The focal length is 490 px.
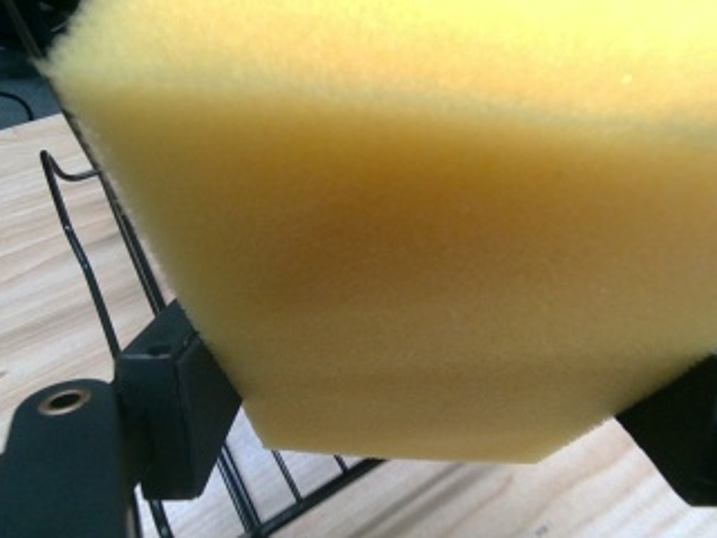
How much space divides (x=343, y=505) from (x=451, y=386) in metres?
0.15

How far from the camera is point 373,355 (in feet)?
0.20

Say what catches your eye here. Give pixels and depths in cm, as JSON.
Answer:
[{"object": "yellow sponge", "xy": [458, 225], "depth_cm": 3.8}]

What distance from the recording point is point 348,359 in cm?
6.2

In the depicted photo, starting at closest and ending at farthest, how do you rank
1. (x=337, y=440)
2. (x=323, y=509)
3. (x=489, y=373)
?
(x=489, y=373)
(x=337, y=440)
(x=323, y=509)

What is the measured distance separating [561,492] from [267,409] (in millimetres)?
164

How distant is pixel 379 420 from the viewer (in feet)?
0.27

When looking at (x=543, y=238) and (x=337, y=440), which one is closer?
(x=543, y=238)

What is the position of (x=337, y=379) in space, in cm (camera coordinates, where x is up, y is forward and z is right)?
(-1.5, 6.8, -0.3)

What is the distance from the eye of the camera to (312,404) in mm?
78

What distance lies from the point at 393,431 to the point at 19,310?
0.23m

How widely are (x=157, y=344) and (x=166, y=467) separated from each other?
18 millimetres

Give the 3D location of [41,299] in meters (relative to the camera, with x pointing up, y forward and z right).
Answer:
(-0.015, 0.243, -0.156)

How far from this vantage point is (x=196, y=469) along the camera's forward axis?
72mm

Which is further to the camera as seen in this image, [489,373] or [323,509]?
[323,509]

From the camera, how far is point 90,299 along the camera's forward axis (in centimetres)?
24.3

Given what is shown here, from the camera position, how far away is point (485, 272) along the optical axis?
0.142 ft

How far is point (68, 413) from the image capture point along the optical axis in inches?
2.43
